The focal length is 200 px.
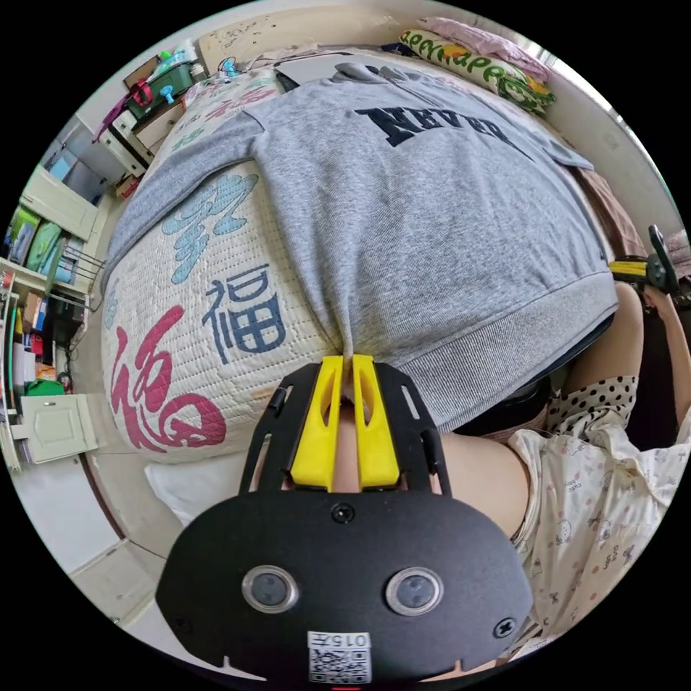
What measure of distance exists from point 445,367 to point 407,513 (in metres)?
0.128

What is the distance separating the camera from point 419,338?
0.154 meters

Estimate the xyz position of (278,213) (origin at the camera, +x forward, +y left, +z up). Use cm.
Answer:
(17.0, 6.5, 12.9)

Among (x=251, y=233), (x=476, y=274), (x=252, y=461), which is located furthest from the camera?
(x=251, y=233)

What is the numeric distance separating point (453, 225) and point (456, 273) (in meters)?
0.054

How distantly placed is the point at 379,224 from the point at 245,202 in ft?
0.545

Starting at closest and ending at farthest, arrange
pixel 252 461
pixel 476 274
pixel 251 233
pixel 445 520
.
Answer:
pixel 445 520
pixel 252 461
pixel 476 274
pixel 251 233

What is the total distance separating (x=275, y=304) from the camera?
16.8 centimetres

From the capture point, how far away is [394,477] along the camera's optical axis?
0.191 ft

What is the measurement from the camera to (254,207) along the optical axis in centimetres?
19.2

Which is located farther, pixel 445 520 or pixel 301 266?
pixel 301 266

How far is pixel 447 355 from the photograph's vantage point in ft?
0.496

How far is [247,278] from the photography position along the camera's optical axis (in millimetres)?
175

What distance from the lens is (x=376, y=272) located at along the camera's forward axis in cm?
15.8

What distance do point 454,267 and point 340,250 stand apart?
101 mm

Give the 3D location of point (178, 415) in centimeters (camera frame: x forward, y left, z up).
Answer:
(16.1, 17.4, -7.0)

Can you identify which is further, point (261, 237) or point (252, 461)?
point (261, 237)

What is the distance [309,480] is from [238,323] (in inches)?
5.96

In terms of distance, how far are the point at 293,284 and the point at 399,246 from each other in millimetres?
97

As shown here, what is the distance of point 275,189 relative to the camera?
17.4 cm

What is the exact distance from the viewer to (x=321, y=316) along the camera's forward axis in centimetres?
15.9

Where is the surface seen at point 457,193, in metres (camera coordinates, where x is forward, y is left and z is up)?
(0.167, -0.121, 0.167)
